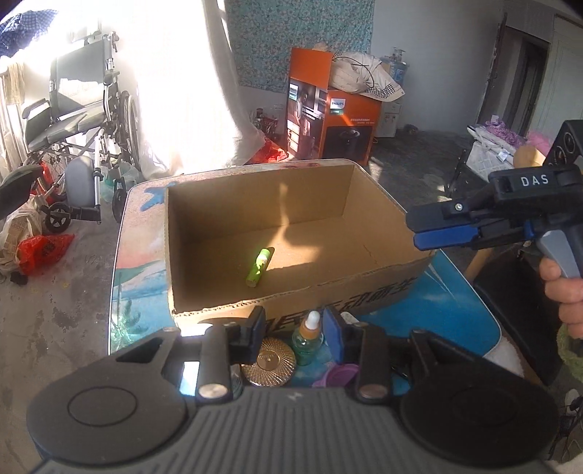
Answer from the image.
[request] Give me the depth of pixel (96,84). Answer in cm. Leave out the unit.
[reply] 101.5
[request] Would you say pixel (484,90) lies more than 110 centimetres from where the camera is?
[reply] Yep.
[request] Estimate the camera's range to pixel (160,41). Answer in cm. Leave out the unit.
[reply] 78.8
[request] which of pixel (85,329) and pixel (255,111) does the camera see from farther away
[reply] pixel (255,111)
[request] What distance is there between pixel (524,225) and pixel (484,90)? Answer in cm. Leave out the unit.
[reply] 401.7
